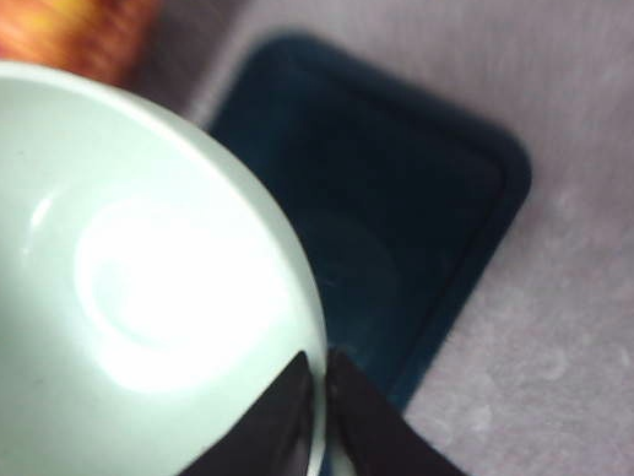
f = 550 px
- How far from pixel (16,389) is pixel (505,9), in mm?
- I'd say 247 mm.
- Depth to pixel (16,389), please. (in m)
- Roughly 0.166 m.
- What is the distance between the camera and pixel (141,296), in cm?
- Somewhere near 17.1 cm.
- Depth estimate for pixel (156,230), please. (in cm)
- Depth: 16.3 cm.
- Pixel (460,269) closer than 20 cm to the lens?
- No.
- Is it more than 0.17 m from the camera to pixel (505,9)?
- Yes.
